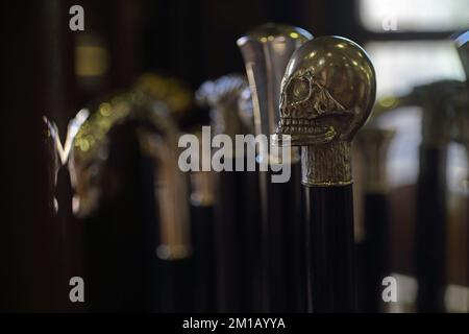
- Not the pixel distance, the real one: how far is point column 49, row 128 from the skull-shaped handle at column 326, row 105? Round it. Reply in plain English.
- The direct distance between point column 49, row 128 and the skull-shaped handle at column 326, row 105 works out to 17 cm.
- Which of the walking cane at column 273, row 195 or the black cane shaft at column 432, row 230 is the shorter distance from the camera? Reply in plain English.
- The walking cane at column 273, row 195 and the black cane shaft at column 432, row 230 differ in depth, and the closer of them is the walking cane.
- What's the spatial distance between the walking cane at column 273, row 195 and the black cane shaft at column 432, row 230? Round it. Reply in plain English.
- The distance of the walking cane at column 273, row 195 from the black cane shaft at column 432, row 230 is about 18 cm.
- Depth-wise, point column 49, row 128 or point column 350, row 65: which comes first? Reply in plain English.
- Measured from the camera, the closer of point column 49, row 128 and point column 350, row 65 is point column 350, row 65.
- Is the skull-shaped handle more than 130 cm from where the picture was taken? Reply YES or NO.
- NO
